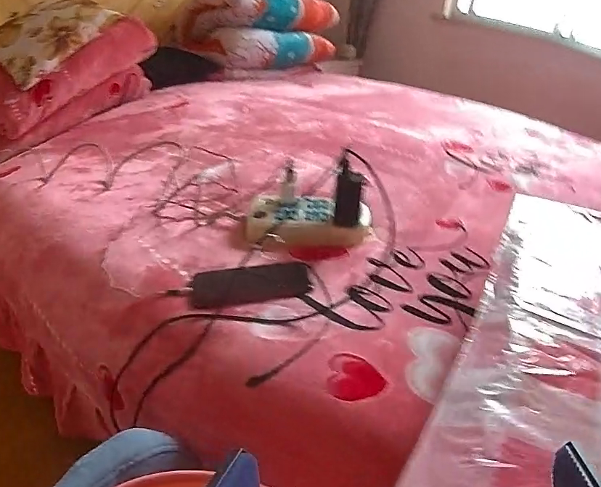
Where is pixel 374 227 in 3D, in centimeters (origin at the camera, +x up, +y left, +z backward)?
(2.5, -10.8, -65.3)

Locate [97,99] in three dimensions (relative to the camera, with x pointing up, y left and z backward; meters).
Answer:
(0.511, 0.707, -1.359)

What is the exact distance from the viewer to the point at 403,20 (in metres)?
2.73

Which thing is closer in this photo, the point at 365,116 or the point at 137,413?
the point at 137,413

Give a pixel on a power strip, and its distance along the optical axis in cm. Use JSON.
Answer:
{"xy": [303, 221], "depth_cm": 61.2}

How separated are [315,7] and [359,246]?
1.85 m

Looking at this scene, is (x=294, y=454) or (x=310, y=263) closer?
(x=294, y=454)

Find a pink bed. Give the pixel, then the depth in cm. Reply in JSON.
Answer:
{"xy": [193, 237], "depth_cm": 61.9}

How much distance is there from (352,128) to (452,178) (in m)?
0.36

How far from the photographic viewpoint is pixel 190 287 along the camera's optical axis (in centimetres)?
50.5

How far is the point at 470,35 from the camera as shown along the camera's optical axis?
2493 mm

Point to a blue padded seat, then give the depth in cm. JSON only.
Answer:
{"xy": [121, 451], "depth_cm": 31.8}

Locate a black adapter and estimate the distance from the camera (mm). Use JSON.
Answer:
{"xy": [249, 285], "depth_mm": 508}

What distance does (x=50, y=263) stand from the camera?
608mm

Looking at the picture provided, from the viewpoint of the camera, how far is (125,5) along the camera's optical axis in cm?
173.2

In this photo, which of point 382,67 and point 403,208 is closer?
point 403,208

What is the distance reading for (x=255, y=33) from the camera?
1.84 meters

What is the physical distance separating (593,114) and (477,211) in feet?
7.13

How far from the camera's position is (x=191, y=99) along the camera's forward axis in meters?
1.47

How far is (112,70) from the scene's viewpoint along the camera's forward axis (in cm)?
136.3

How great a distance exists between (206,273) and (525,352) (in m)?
0.38
